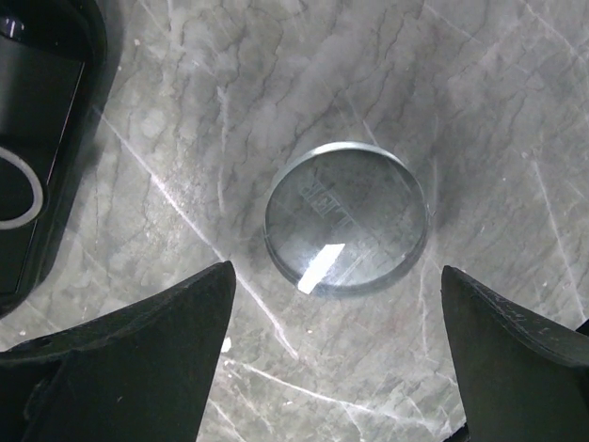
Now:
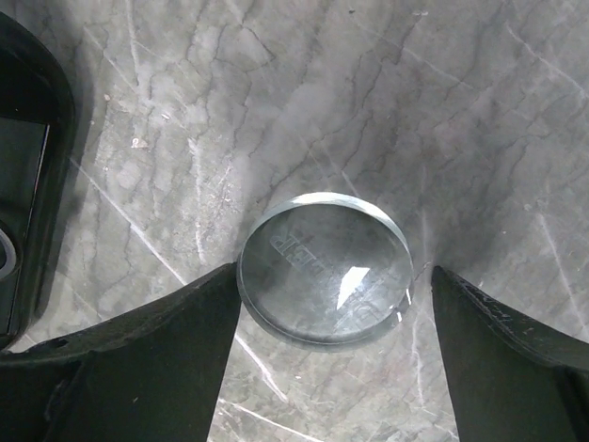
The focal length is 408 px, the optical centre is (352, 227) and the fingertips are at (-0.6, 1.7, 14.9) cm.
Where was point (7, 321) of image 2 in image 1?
[16, 277]
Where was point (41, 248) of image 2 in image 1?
[57, 201]
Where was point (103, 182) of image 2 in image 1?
[126, 131]
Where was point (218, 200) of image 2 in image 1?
[243, 150]
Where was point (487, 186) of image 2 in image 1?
[491, 135]
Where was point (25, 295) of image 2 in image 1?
[36, 251]
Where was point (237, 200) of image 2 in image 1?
[262, 150]
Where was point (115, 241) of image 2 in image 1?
[133, 193]
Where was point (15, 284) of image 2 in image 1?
[30, 236]
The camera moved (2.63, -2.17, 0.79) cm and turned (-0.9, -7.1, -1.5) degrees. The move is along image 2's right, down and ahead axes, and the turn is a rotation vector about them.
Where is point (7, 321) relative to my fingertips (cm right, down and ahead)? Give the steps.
Same point in image 1: (16, 277)
Lens distortion: small
With the camera's turn undone = (16, 277) rotated by (0.9, 7.1, 1.5) degrees = (93, 259)
Parallax in x = 93 - 7 = 86 px
Pixels from centre = 93 - 352 = -259 px
Depth = (focal length * move right - pixels from centre * move ahead) / parallax = (408 * 2.63 - (-259) * 0.79) / 86 = (1073.04 - (-204.61)) / 86 = 1277.65 / 86 = 14.9 cm
Right of the camera ~ -12.8 cm
Down from the camera ~ 3.5 cm
From the fingertips = (right, down, depth) - fingertips = (-12.8, 3.5, 14.9) - (-0.6, 1.7, 14.9) = (-12.2, 1.8, 0.0) cm
Would the fingertips close on that exact spot? no
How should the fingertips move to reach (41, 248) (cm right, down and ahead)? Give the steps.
Same point in image 1: (57, 201)
Lens distortion: small
With the camera's turn undone = (57, 201) rotated by (0.9, 7.1, 1.5) degrees = (128, 190)
Parallax in x = 128 - 41 = 87 px
Pixels from centre = 128 - 352 = -224 px
Depth = (focal length * move right - pixels from centre * move ahead) / parallax = (408 * 2.63 - (-224) * 0.79) / 87 = (1073.04 - (-176.96)) / 87 = 1250 / 87 = 14.4 cm
Right of the camera = (x - centre x) * depth / focal length = (41 - 352) * 14.4 / 408 = -11.0 cm
Down from the camera = (y - centre y) * depth / focal length = (248 - 227) * 14.4 / 408 = 0.7 cm
From the fingertips = (right, down, depth) - fingertips = (-11.0, 0.7, 14.4) - (-0.6, 1.7, 14.9) = (-10.4, -1.0, -0.5) cm
Would the fingertips close on that exact spot? no
